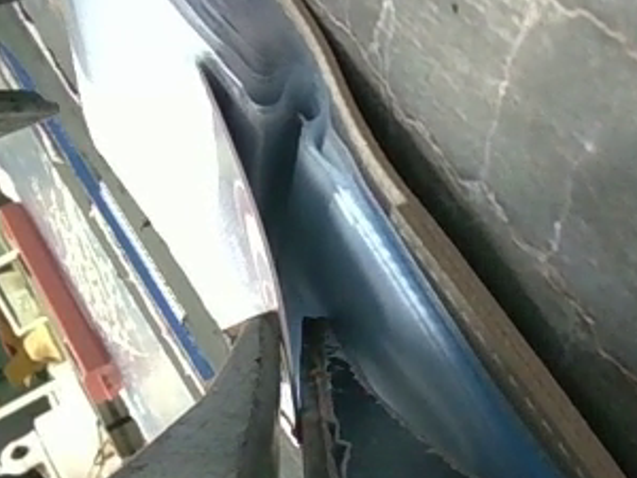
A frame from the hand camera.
Q1. Which is the more distant of the sleeves near [362, 260] and point [185, 442]? Answer in a sentence.
A1. Ranking the sleeves near [362, 260] and point [185, 442] by depth, the farther comes out as the sleeves near [362, 260].

Q2. Give the depth of point [291, 54] relative to the camera. (Unit: metres) Tell me briefly.
A2. The z-distance from the camera to point [291, 54] is 0.12 metres.

Q3. How far is point [523, 255] from me, looking through this camera (metres)? Answer in a sentence.
A3. From where the picture was taken, point [523, 255] is about 0.10 metres away.

Q4. how about point [92, 41], is it farther than 0.4 metres from the camera
Write 1 for yes and 0 for no.
A4. 0

Q5. Point [366, 283] or point [591, 357], which one's closer? Answer in a sentence.
A5. Comparing point [591, 357] with point [366, 283], the nearer to the camera is point [591, 357].

Q6. From this vantage point, how far off is point [593, 69] (metres)? Tell me briefly.
A6. Point [593, 69] has a depth from the camera of 0.08 metres.

